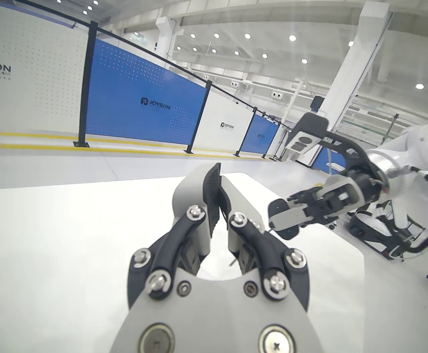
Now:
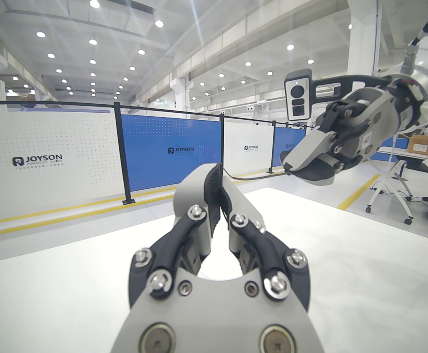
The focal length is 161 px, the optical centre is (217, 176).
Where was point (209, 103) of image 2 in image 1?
[195, 60]
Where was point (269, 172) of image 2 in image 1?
[235, 155]
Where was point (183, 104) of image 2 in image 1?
[166, 50]
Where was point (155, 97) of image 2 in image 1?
[134, 29]
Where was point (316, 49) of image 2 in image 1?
[313, 52]
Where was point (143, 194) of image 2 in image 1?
[99, 140]
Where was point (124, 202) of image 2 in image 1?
[76, 143]
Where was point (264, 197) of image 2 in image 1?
[240, 179]
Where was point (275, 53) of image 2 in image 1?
[276, 37]
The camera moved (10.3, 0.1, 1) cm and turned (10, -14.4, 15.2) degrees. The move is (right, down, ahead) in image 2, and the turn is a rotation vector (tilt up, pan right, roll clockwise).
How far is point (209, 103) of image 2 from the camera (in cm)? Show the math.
In image 1: (195, 60)
Lens distortion: small
Without the rotation = (195, 60) rotated by (-10, 14.4, -15.2) degrees = (213, 103)
Disparity in x = 213 - 209 = 4 px, too small to triangulate
Estimated depth ≈ 602.0 cm
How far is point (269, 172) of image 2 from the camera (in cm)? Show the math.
In image 1: (235, 155)
Lens distortion: small
Without the rotation = (235, 155) rotated by (-10, 14.4, -15.2) degrees = (274, 173)
Disparity in x = 274 - 269 = 5 px, too small to triangulate
Estimated depth ≈ 339.5 cm
